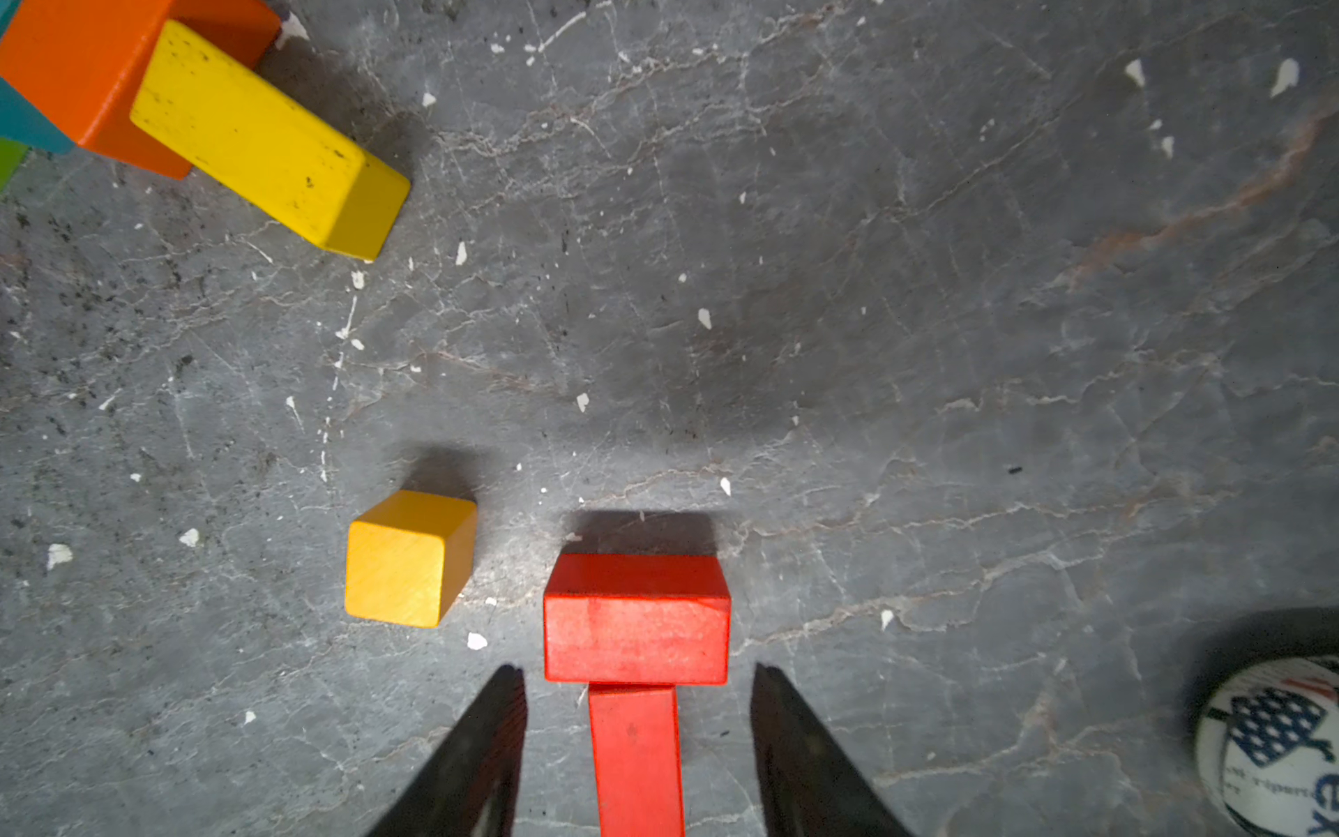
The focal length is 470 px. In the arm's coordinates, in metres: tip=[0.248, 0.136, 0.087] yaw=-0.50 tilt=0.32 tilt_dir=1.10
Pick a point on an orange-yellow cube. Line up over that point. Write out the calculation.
Orange-yellow cube: at (411, 542)
Where the gripper would land: (655, 532)
Error right in the picture ≈ -0.074 m
Error up in the picture ≈ 0.008 m, ignoring height (the point only appears below the landing spot because of the viewpoint)
Picture right, in the arm's axes = (cos(yaw), sin(yaw)) = (cos(-0.50), sin(-0.50)) = (0.878, -0.479)
Picture up, in the arm's axes = (-sin(yaw), cos(yaw)) = (0.479, 0.878)
Move = error right · picture right + error up · picture up = -0.074 · (0.878, -0.479) + 0.008 · (0.479, 0.878) = (-0.061, 0.042) m
New position = tip + move = (0.248, 0.136) + (-0.061, 0.042) = (0.187, 0.178) m
Length of the move = √((-0.061)² + 0.042²) = 0.074 m
Lined up before moving (within 0.02 m)? 0.074 ≥ 0.02, so no
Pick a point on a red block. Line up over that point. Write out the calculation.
Red block: at (634, 612)
Where the gripper would land: (655, 532)
Error right in the picture ≈ -0.006 m
Error up in the picture ≈ -0.014 m
Picture right, in the arm's axes = (cos(yaw), sin(yaw)) = (cos(-0.50), sin(-0.50)) = (0.878, -0.479)
Picture up, in the arm's axes = (-sin(yaw), cos(yaw)) = (0.479, 0.878)
Move = error right · picture right + error up · picture up = -0.006 · (0.878, -0.479) + (-0.014) · (0.479, 0.878) = (-0.012, -0.009) m
New position = tip + move = (0.248, 0.136) + (-0.012, -0.009) = (0.236, 0.127) m
Length of the move = √((-0.012)² + (-0.009)²) = 0.015 m
Lined up before moving (within 0.02 m)? 0.015 < 0.02, so yes
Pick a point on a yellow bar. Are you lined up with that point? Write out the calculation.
Yellow bar: at (206, 106)
Where the gripper would land: (655, 532)
Error right in the picture ≈ -0.119 m
Error up in the picture ≈ 0.123 m
Picture right, in the arm's axes = (cos(yaw), sin(yaw)) = (cos(-0.50), sin(-0.50)) = (0.878, -0.479)
Picture up, in the arm's axes = (-sin(yaw), cos(yaw)) = (0.479, 0.878)
Move = error right · picture right + error up · picture up = -0.119 · (0.878, -0.479) + 0.123 · (0.479, 0.878) = (-0.046, 0.165) m
New position = tip + move = (0.248, 0.136) + (-0.046, 0.165) = (0.202, 0.301) m
Length of the move = √((-0.046)² + 0.165²) = 0.171 m
Lined up (within 0.02 m)? 0.171 ≥ 0.02, so no
